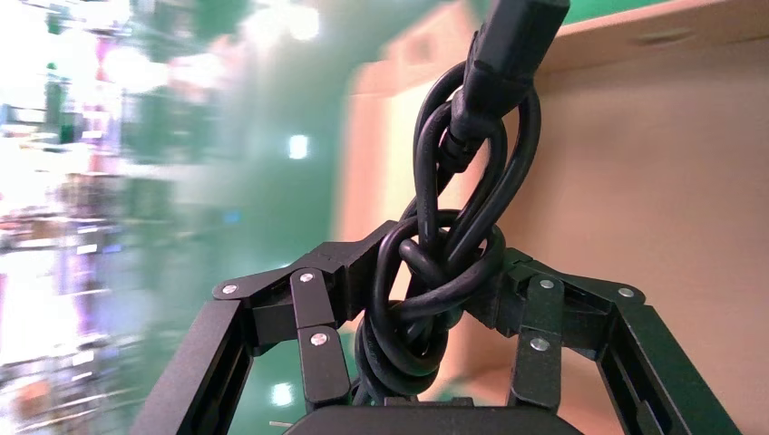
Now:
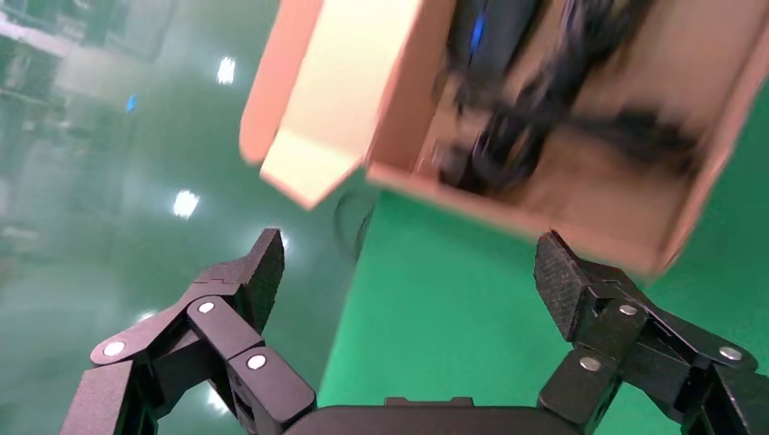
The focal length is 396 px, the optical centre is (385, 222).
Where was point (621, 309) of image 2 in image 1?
on the gripper
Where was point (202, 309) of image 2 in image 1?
on the gripper
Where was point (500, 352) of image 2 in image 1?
out of view
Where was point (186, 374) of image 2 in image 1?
on the gripper
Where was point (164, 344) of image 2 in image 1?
on the gripper
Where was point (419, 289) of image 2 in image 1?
out of view
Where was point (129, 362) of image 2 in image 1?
on the gripper
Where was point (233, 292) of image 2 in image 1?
on the gripper
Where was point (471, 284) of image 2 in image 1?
out of view
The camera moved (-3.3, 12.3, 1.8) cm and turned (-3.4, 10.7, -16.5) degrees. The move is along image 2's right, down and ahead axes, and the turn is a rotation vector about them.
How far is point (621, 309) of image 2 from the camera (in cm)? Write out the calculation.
Same point in image 1: it moves with the camera, so can't triangulate
Estimated depth ≈ 10.6 cm
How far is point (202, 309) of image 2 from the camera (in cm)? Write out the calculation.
Same point in image 1: it moves with the camera, so can't triangulate
Estimated depth ≈ 10.6 cm
